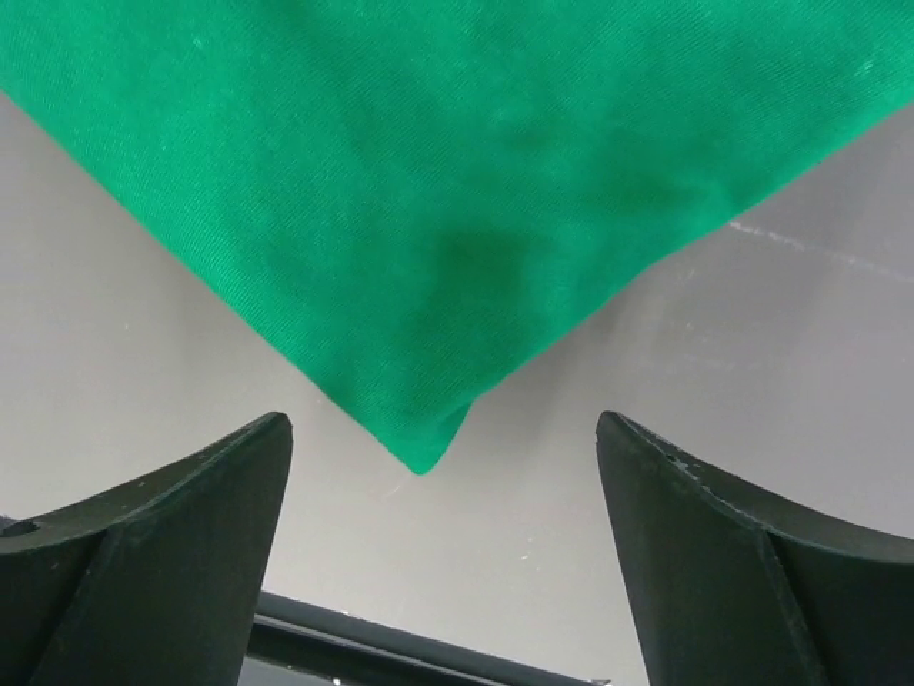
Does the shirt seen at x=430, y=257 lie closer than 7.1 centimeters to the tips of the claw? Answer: Yes.
